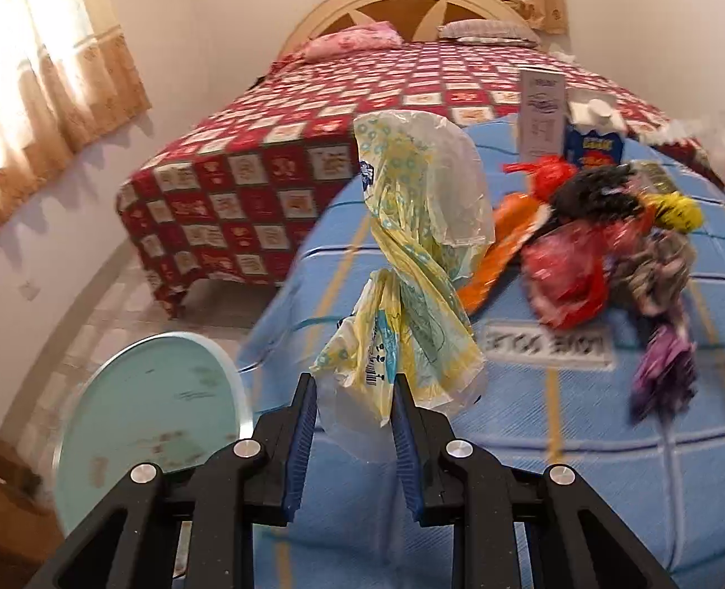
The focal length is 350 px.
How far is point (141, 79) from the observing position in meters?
1.517

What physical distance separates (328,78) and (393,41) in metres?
0.855

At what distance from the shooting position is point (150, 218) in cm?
87.5

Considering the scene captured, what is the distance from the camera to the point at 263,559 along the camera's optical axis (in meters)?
0.180

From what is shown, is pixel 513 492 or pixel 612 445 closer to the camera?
pixel 513 492

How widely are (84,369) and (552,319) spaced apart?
1.612 metres

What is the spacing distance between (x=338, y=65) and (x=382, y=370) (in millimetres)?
1804

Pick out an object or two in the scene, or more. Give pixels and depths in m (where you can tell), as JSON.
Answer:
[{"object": "bed", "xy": [347, 112]}, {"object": "bench", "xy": [546, 457], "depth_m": 0.145}, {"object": "yellow printed plastic bag", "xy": [419, 245], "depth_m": 0.131}, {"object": "blue milk carton", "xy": [594, 135], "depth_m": 0.298}, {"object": "grey carton", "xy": [543, 115], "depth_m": 0.318}, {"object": "round pale green tabletop", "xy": [144, 424], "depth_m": 0.308}]

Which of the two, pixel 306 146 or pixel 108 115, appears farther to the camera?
pixel 108 115

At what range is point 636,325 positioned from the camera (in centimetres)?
19.4

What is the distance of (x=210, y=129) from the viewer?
89.0 centimetres

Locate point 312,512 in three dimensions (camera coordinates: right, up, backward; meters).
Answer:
(-0.028, -0.125, -0.169)

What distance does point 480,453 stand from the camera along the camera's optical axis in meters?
0.072

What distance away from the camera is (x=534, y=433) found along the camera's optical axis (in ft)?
0.516

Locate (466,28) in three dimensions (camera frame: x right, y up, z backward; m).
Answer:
(0.659, 1.646, -1.600)

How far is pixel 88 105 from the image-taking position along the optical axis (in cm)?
114.6

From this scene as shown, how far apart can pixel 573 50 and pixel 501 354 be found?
9.108 ft

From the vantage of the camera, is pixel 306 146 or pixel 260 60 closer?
pixel 306 146
